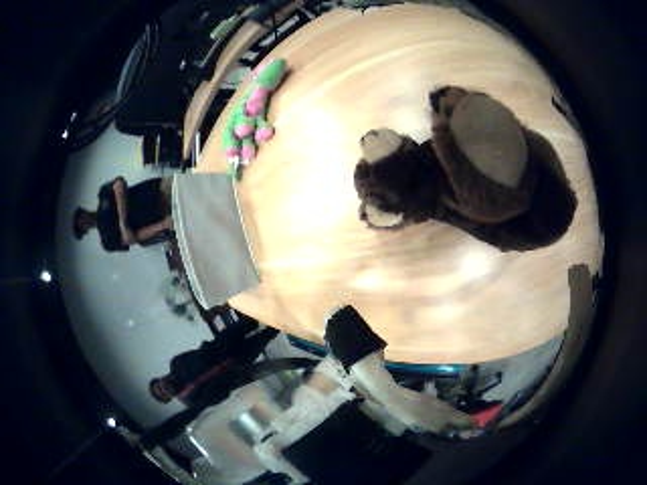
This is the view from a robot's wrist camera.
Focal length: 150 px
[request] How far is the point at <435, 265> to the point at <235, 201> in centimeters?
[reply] 45.6
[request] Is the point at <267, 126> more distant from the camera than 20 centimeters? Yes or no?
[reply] Yes.
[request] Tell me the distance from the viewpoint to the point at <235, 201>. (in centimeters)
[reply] 38.0
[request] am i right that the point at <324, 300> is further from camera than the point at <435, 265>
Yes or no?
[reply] Yes.
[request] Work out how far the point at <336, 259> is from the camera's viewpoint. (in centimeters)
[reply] 24.4
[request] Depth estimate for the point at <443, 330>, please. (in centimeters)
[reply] 16.1
